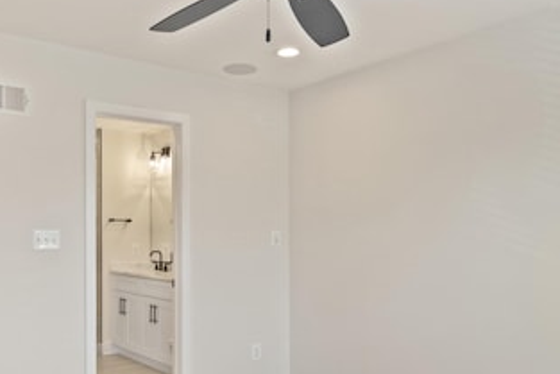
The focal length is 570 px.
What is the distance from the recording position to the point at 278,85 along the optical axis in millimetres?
4643

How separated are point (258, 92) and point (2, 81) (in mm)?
1941

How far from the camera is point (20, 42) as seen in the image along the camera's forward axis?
3476 millimetres

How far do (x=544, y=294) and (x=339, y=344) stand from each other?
5.25 ft

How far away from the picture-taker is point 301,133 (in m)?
4.69

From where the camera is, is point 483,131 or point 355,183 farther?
point 355,183

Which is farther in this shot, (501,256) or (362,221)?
(362,221)

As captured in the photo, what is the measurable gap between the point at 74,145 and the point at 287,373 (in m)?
2.47

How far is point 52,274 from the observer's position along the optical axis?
347cm

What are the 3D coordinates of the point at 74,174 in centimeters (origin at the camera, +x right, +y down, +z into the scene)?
(-132, -8, 360)

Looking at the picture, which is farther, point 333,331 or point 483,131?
point 333,331

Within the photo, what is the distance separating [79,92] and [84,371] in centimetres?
181

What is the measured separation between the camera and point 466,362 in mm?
3430

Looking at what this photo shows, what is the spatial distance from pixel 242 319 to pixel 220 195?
3.20 ft

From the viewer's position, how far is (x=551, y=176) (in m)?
3.13

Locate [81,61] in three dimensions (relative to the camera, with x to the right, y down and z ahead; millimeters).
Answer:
(-1292, -803, 3715)

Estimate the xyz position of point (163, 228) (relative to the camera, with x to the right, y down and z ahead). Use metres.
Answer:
(-1.31, 0.47, 6.32)

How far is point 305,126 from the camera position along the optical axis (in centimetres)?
466

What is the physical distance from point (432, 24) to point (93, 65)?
2.12m

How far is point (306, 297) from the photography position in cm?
453

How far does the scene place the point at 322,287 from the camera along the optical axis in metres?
4.40
